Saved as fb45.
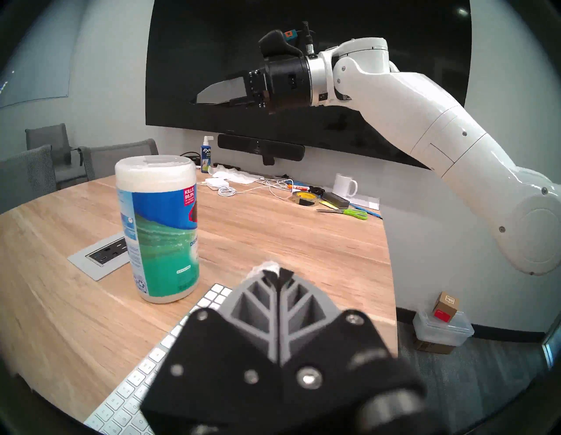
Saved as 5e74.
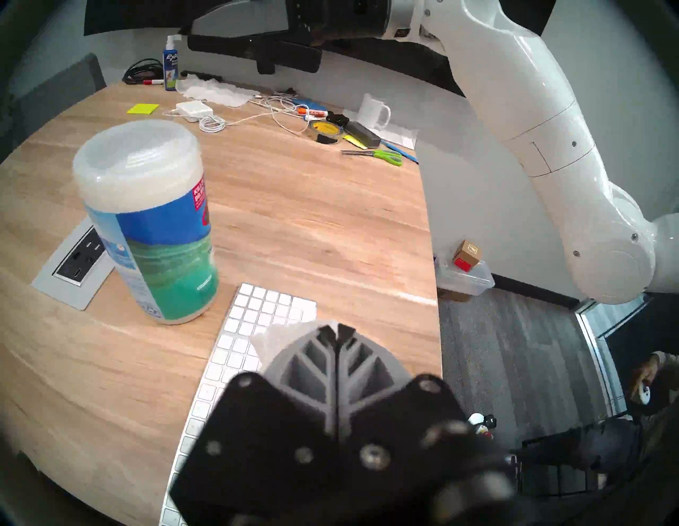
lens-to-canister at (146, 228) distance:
0.189 m.
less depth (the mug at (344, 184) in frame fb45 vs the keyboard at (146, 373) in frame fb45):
The keyboard.
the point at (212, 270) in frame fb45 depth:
0.409 m.
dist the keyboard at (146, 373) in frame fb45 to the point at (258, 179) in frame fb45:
0.969 m.
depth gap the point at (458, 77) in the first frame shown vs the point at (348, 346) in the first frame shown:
0.598 m.
